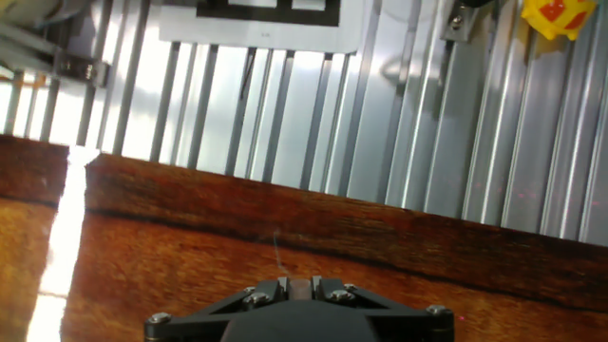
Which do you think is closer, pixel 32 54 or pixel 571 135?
pixel 32 54

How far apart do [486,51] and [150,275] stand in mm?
416

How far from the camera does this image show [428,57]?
0.45 meters

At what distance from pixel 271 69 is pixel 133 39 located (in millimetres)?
149

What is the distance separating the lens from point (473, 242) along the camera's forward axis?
43.6cm

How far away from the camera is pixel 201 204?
17.56 inches

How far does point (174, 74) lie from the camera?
1.488ft

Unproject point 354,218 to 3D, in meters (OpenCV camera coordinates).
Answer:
(0.049, 0.054, 0.441)

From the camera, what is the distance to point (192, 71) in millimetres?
453

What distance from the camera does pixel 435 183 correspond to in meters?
0.44

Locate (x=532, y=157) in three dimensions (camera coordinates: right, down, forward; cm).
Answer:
(22.9, -1.0, 43.8)

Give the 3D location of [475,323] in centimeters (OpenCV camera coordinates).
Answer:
(16.9, 15.7, 43.2)

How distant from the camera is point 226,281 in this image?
1.451ft

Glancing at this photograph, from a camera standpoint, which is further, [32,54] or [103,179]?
[103,179]

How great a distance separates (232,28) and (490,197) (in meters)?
0.32

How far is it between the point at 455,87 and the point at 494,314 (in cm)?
23.2

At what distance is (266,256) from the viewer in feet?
1.45

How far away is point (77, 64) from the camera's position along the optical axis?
438 millimetres

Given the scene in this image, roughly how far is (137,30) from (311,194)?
252 mm

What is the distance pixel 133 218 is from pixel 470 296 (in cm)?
35.4
